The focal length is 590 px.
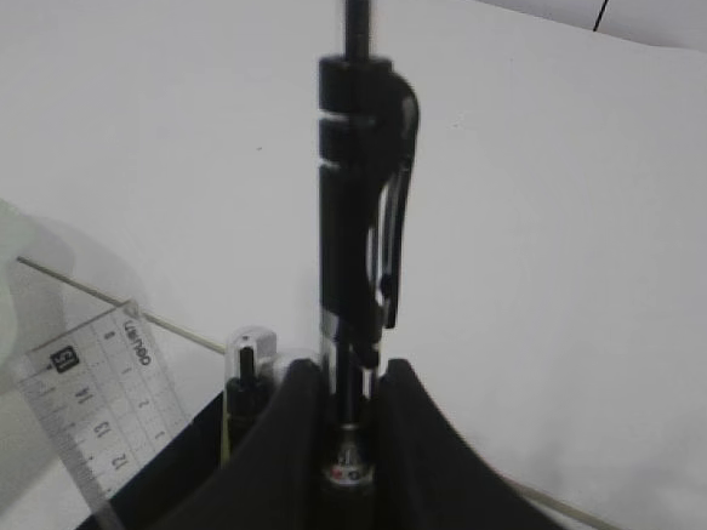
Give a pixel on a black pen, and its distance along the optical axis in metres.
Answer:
[360,191], 0.098 metres

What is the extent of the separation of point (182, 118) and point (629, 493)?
38.6 centimetres

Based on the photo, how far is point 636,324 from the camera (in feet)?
1.134

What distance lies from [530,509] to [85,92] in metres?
0.499

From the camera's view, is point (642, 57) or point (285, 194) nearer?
point (285, 194)

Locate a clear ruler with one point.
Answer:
(113, 403)

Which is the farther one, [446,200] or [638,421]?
[446,200]

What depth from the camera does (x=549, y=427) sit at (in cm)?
29.1

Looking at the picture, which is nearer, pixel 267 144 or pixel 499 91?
pixel 267 144

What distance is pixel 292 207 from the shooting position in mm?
396

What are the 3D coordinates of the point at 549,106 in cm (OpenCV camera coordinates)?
(17.4, -14.1, 52.8)

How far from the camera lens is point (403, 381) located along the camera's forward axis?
0.106m

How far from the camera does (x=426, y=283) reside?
35.5cm

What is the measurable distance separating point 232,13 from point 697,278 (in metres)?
0.490

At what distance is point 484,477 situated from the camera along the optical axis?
7.8cm

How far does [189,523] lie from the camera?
2.67 inches

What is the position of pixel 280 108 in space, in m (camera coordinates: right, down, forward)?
(-0.060, -0.128, 0.485)

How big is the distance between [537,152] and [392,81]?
1.335 feet

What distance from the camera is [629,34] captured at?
66.9 cm
